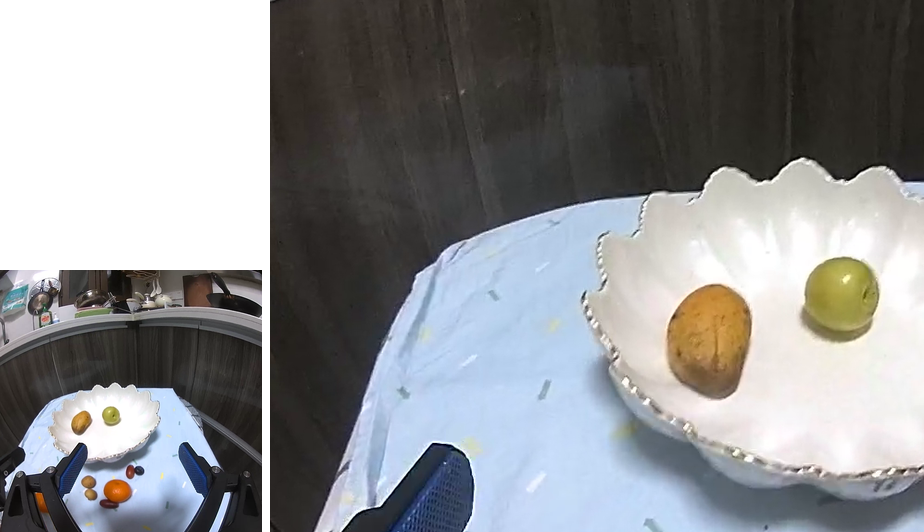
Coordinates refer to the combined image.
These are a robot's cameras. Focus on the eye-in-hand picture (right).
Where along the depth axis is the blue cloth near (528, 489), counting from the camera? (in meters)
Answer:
about 0.288 m
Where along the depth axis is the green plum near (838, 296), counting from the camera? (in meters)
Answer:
about 0.322 m
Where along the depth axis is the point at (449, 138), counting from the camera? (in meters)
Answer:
about 0.525 m
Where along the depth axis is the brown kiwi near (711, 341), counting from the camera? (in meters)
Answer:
about 0.314 m
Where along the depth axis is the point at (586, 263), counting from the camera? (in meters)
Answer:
about 0.460 m
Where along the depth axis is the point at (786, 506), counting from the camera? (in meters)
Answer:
about 0.255 m
